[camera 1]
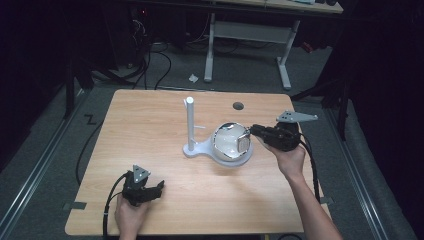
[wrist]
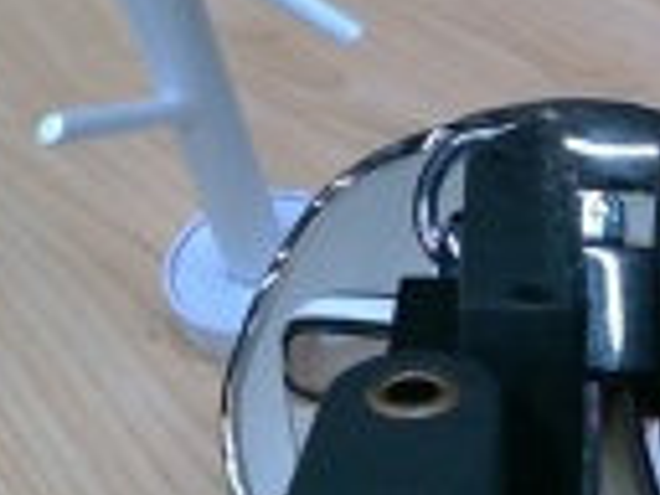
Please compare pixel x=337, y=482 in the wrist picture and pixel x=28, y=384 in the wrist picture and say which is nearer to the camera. Pixel x=337, y=482 in the wrist picture.
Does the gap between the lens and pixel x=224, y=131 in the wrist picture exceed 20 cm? Yep.
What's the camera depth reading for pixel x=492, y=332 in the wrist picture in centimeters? About 7.8 cm.
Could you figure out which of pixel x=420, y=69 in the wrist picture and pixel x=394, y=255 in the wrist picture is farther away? Pixel x=420, y=69 in the wrist picture.
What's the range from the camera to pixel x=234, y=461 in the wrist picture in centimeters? About 21.9 cm.
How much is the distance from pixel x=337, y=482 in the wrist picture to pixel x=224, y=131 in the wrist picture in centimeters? About 24.4 cm.
